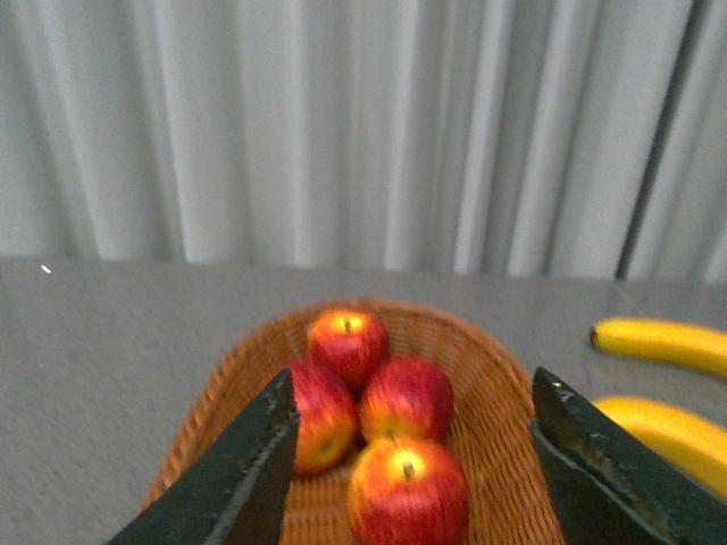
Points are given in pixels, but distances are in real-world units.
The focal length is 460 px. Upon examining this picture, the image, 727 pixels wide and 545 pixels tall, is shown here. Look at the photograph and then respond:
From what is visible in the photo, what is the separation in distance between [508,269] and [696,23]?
364mm

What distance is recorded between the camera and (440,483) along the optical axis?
0.781 ft

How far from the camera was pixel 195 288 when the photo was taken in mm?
582

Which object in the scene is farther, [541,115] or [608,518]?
[541,115]

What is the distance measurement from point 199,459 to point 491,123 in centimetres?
57.8

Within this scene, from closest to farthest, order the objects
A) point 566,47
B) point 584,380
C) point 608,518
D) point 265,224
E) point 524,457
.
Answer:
point 608,518
point 524,457
point 584,380
point 566,47
point 265,224

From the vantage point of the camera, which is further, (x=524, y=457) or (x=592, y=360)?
(x=592, y=360)

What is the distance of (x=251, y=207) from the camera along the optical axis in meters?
0.66

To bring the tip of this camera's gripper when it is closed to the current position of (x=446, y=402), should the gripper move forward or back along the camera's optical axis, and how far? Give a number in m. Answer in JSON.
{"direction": "forward", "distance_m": 0.210}

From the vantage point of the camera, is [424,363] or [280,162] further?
[280,162]

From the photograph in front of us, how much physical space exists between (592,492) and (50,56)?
0.70 m

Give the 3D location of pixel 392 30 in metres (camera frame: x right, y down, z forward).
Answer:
(0.035, -0.296, 0.534)

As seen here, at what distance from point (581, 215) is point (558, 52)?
0.22 metres

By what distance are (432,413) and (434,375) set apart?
0.03 meters

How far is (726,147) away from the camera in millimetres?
589

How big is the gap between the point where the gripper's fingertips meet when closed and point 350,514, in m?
0.18

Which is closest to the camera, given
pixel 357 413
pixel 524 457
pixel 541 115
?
pixel 524 457

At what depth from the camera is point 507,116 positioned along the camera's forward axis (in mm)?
586

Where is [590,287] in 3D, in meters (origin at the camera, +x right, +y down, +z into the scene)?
(0.318, 0.012, 0.632)

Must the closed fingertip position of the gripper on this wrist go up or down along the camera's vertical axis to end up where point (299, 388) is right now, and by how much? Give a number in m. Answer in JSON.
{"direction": "down", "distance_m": 0.055}

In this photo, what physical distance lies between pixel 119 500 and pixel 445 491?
22.4 centimetres

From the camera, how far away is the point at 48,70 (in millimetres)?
562

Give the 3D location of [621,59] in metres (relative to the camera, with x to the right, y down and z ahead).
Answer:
(0.314, -0.267, 0.545)

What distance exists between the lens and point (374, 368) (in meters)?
0.35

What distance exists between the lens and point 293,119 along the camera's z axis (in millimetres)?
571

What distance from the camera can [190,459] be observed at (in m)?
0.26

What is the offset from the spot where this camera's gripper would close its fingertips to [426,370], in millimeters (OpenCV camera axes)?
(34, 46, 219)
